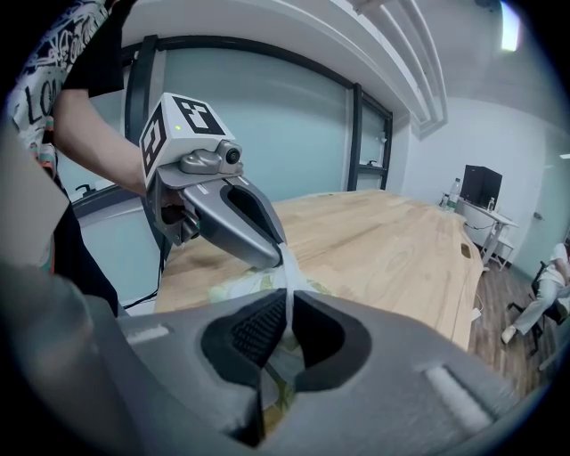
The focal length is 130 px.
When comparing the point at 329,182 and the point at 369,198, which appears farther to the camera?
the point at 329,182

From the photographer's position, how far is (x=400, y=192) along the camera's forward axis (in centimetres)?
165.5

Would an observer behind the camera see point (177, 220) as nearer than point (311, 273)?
Yes

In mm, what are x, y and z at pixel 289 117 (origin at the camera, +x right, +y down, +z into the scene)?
(12, -798, 846)

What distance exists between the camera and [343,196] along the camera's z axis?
2.446 feet

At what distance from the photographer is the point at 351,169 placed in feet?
4.282

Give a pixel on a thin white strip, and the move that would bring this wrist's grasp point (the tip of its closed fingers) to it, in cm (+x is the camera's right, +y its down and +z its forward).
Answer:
(287, 272), offset (0.6, -0.8, 1.6)

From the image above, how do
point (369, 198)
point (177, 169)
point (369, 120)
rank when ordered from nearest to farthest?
point (177, 169) → point (369, 198) → point (369, 120)

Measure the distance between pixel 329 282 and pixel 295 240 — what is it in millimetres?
140

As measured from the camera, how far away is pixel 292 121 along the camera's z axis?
869 millimetres

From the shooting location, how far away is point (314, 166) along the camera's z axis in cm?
112.7

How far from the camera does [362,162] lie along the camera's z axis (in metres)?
1.457

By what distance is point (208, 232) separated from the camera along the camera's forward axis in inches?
4.29

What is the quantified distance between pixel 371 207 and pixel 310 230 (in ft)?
1.283

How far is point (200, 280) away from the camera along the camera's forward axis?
0.198m

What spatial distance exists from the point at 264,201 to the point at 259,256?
0.075m

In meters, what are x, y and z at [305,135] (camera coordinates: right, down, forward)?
(0.134, -0.714, 0.966)

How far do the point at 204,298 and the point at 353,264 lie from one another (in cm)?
25.9

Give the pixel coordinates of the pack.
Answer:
(234, 287)
